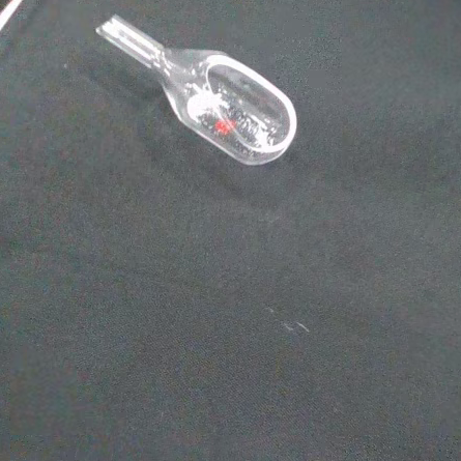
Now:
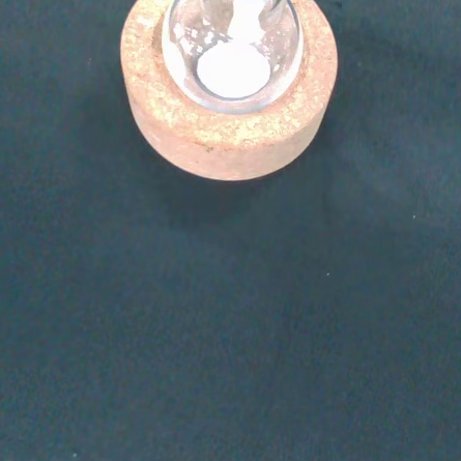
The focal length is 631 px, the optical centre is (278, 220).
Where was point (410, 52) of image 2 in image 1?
[20, 258]
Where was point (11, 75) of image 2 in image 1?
out of view
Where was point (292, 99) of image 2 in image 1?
out of view
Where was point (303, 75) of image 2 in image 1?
out of view
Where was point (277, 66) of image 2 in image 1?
out of view
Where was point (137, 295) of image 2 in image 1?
out of view
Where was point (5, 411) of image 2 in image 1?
out of view
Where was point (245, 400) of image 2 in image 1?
out of view
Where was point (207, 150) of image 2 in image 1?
out of view
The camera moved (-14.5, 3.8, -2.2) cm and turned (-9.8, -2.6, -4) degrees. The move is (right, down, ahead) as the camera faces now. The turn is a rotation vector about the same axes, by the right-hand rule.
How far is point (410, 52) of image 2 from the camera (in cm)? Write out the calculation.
Match in image 1: (20, 258)
Lens distortion: small
With the camera's turn undone = (20, 258) rotated by (9.8, 2.6, 4) degrees = (53, 133)
Shift in x = 53 - 410 = -357 px
Pixels from centre = 53 - 278 = -225 px
Depth = (focal length * move right - pixels from centre * move ahead) / shift = (631 * (-14.5) - (-225) * (-2.2)) / (-357) = (-9149.5 - 495) / (-357) = -9644.5 / (-357) = 27.0 cm
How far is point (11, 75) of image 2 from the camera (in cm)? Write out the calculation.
Match in image 1: out of view, so can't triangulate
Estimated depth ≈ 24.6 cm
